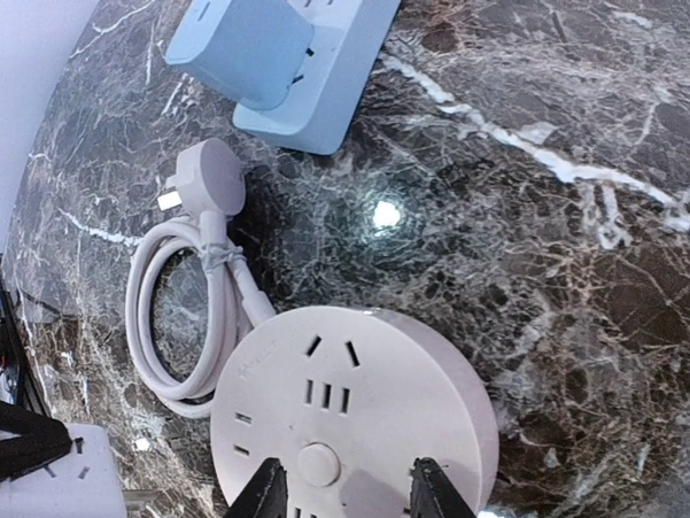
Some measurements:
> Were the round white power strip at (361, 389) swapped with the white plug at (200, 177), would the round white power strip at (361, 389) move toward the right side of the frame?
No.
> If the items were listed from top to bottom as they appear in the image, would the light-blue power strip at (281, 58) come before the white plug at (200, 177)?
Yes.
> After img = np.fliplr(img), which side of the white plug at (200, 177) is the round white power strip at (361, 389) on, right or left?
Left.
